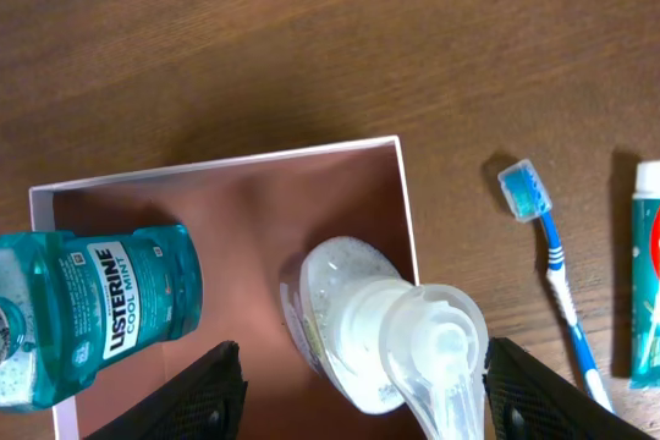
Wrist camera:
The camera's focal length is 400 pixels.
the teal bottle distance (gripper tips) ... 0.152 meters
the toothbrush located at (523,190) L/R ... right
estimated depth of the toothbrush located at (523,190) ... 0.254 meters
